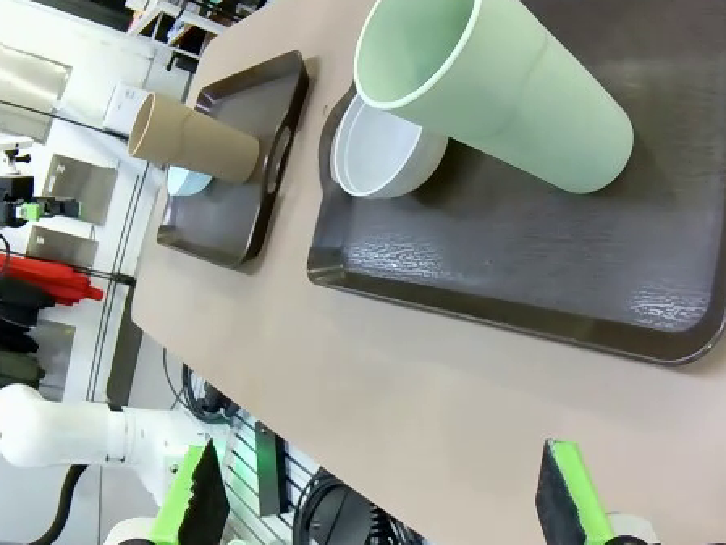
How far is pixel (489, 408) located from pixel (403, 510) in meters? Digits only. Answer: 0.111
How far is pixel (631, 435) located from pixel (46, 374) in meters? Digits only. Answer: 4.349
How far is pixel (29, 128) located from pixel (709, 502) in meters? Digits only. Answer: 4.241
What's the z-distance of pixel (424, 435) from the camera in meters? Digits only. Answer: 0.421
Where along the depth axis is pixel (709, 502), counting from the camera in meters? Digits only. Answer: 0.250
